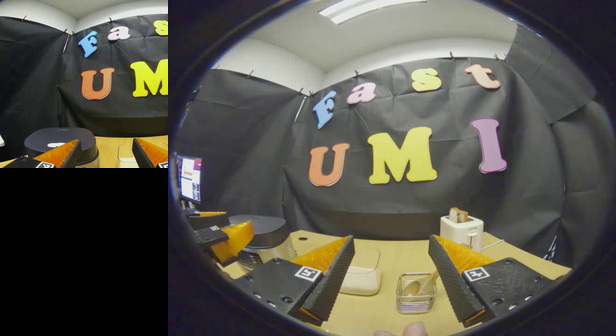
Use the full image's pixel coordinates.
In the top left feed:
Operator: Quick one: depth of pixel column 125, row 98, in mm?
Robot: 676 millimeters
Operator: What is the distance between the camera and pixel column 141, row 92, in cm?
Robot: 61.6 centimeters
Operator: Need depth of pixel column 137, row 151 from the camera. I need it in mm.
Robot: 93 millimeters
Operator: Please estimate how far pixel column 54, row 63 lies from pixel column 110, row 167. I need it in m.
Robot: 1.090 meters
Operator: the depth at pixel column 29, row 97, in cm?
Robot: 86.1 centimeters
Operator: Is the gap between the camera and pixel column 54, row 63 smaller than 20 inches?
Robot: no
